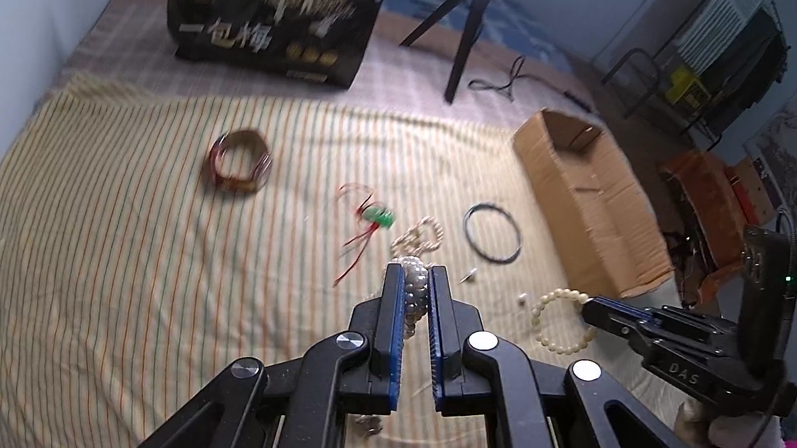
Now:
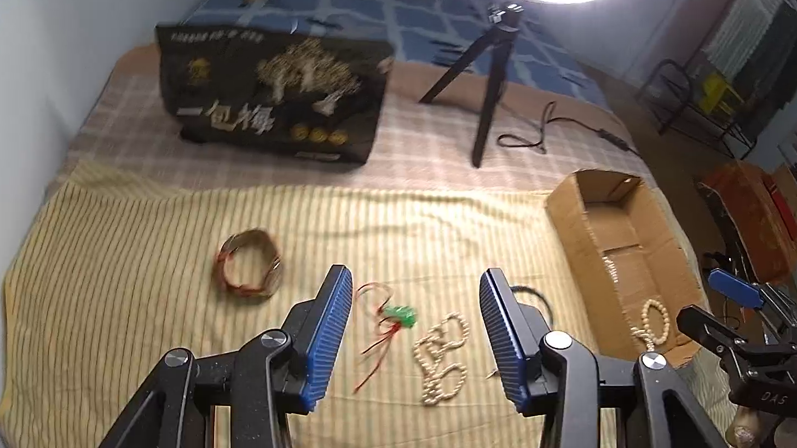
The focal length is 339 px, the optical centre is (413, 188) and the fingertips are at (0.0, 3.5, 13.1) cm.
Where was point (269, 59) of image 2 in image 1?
out of view
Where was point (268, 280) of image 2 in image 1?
[257, 173]
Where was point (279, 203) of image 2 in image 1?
[269, 111]
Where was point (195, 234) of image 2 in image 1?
[187, 135]
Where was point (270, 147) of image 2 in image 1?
[262, 67]
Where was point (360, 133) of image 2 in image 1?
[349, 55]
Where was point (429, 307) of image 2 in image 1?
[406, 211]
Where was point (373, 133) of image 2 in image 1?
[358, 62]
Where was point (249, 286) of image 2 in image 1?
[238, 177]
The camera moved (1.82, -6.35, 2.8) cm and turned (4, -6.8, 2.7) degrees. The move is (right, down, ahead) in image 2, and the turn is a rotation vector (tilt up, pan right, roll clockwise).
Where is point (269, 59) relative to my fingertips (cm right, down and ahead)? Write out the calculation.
In image 1: out of view, so can't triangulate
Estimated depth ≈ 26.9 cm
Right of the camera ≈ -12.9 cm
Down from the camera ≈ -11.7 cm
From the fingertips = (right, down, depth) - fingertips = (-12.9, -11.7, 26.9) - (0.0, 3.5, 13.1) = (-12.9, -15.2, 13.8) cm
If I closed now, would that point be between the fingertips? no
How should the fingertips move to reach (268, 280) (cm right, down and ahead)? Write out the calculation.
In image 1: (257, 173)
Lens distortion: too large to triangulate
Estimated depth ≈ 24.7 cm
Right of the camera ≈ -11.6 cm
Down from the camera ≈ 7.4 cm
From the fingertips = (right, down, depth) - fingertips = (-11.6, 7.4, 24.7) - (0.0, 3.5, 13.1) = (-11.6, 3.9, 11.6) cm
If I closed now, would that point be between the fingertips? no
